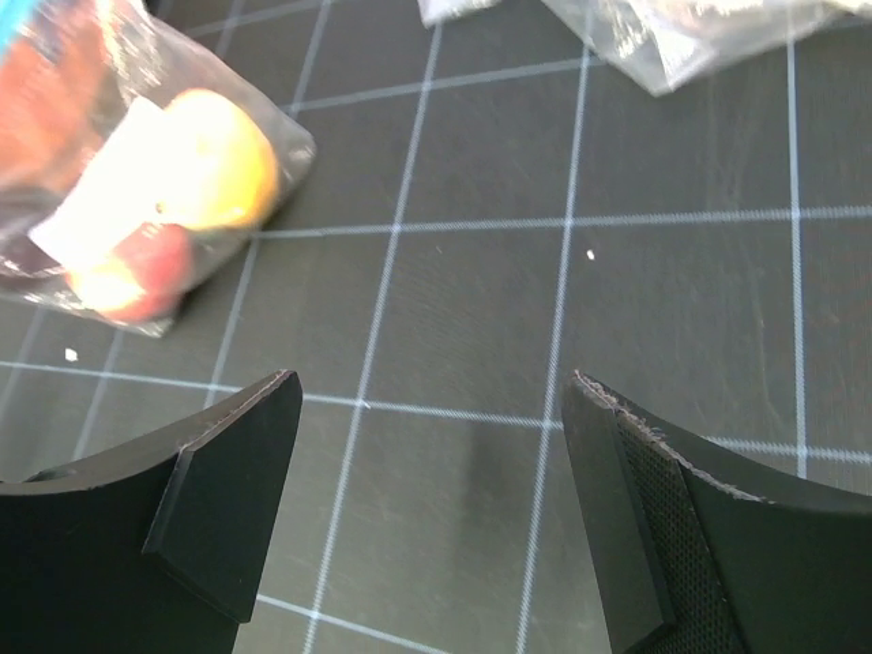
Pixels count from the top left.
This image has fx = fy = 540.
I'm curious, is the glowing fruit at (141,282) wider than 3.5 centimetres?
Yes.
Could you work out how the glowing fruit at (141,282) must move to reach the bag at (146,160), in terms of the camera's left/right, up/down and forward/back? Measure in centimetres. Round it.
Right by 1 centimetre, then up by 7 centimetres, then back by 2 centimetres.
